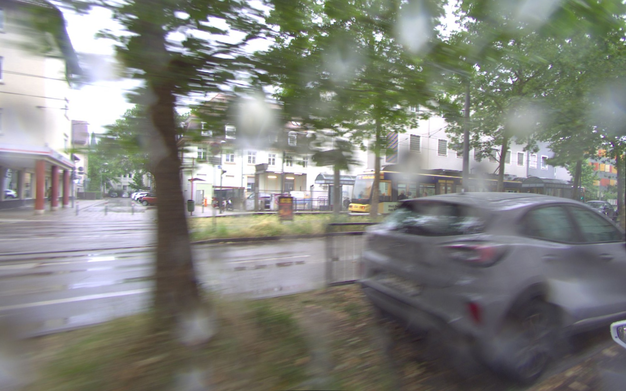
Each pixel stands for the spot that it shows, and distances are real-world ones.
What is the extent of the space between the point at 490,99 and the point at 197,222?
2.79 metres

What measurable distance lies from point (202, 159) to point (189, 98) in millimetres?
778

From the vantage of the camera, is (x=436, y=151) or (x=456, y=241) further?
(x=436, y=151)

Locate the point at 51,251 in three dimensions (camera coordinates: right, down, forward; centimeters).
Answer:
(-638, 125, 777)

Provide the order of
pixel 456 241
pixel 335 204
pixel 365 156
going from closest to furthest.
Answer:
pixel 456 241, pixel 335 204, pixel 365 156

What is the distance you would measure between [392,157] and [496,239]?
27902 millimetres

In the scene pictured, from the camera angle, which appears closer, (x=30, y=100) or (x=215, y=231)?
(x=215, y=231)

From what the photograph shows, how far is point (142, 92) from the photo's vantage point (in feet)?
8.30

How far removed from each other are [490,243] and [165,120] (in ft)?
9.40

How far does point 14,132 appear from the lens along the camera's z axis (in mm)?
18248

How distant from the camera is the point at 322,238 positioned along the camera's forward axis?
38.8ft

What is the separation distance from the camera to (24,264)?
631cm

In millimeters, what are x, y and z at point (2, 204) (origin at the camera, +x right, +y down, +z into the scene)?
(-21279, 446, 21851)

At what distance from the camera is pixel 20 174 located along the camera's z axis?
2588cm

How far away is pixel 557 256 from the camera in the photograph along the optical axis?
2.84 metres

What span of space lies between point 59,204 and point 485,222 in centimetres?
3380

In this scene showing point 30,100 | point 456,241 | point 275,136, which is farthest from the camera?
point 30,100

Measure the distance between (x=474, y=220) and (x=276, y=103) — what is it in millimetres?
2049

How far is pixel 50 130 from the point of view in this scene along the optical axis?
20794 mm

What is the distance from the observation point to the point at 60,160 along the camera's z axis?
23512mm

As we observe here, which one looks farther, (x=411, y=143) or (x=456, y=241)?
(x=411, y=143)

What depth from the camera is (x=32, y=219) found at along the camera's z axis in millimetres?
15643

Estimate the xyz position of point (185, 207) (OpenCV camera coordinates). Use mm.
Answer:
(-1096, 79, 2700)
